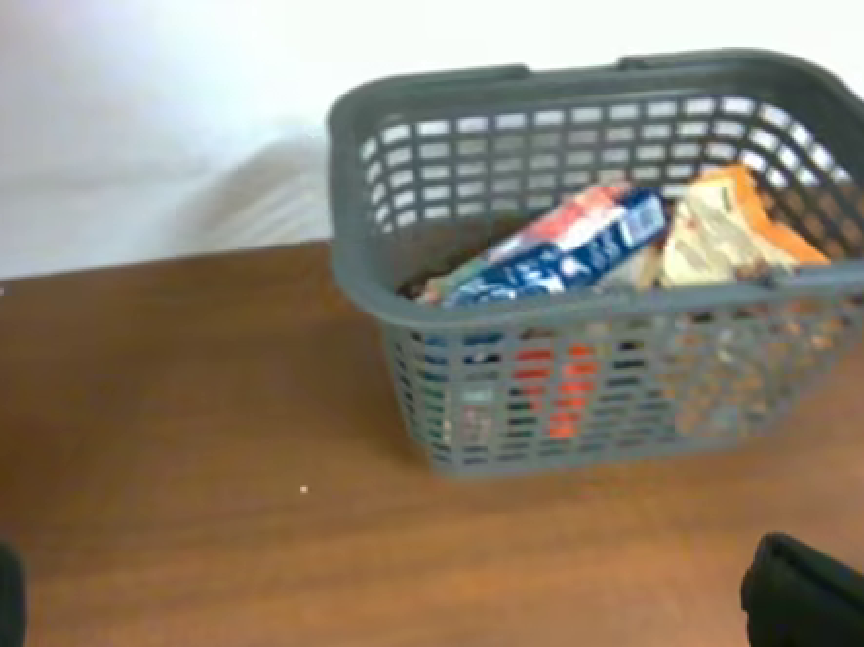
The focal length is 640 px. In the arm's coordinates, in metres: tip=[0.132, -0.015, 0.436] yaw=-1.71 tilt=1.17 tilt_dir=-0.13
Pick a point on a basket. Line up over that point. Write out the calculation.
Basket: pixel (578, 379)
Going straight down, the gripper lands: below the picture
Gap right in the picture ≈ 0.105 m
Gap up in the picture ≈ 0.249 m
Picture right, in the arm's axes = (cos(yaw), sin(yaw)) = (cos(-1.71), sin(-1.71)) = (-0.139, -0.990)
Picture up, in the arm's axes = (-sin(yaw), cos(yaw)) = (0.990, -0.139)
Move = gap right × picture right + gap up × picture up = 0.105 × (-0.139, -0.990) + 0.249 × (0.990, -0.139) = (0.232, -0.139) m
New position = tip + move = (0.132, -0.015) + (0.232, -0.139) = (0.364, -0.154) m
Distance to move = √(0.232² + (-0.139)²) = 0.270 m
Lined up before moving (within 0.02 m)? 0.270 ≥ 0.02, so no
